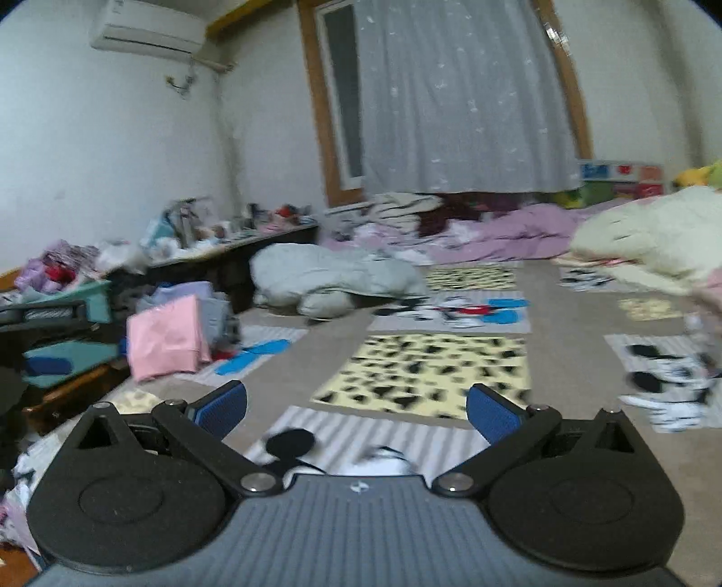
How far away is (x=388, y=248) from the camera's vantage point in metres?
1.432

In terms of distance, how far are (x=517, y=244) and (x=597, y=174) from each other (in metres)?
0.729

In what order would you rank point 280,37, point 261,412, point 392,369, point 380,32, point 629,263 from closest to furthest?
1. point 261,412
2. point 392,369
3. point 629,263
4. point 380,32
5. point 280,37

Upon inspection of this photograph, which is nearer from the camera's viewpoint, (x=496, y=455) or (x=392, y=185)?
(x=496, y=455)

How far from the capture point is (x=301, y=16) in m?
1.619

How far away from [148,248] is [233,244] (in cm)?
49.4

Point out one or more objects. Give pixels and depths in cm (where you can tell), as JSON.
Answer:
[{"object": "cream blanket", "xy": [650, 235]}, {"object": "patchwork bedspread", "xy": [280, 375], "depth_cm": 60.2}]

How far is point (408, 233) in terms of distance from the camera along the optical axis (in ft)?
4.756

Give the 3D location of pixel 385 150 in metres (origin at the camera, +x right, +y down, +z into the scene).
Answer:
(0.161, -0.836, 1.695)

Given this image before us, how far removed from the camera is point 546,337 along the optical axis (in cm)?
55.9

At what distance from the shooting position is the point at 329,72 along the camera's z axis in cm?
175.5

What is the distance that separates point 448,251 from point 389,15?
145.6 cm

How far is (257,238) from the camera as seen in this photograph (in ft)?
5.317

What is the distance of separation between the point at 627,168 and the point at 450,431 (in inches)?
68.75

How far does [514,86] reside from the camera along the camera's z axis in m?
1.294

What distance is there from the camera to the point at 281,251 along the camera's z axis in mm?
1014

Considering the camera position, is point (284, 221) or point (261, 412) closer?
point (261, 412)

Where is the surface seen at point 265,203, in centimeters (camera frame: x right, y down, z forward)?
(-62.0, -69.1, 219.3)
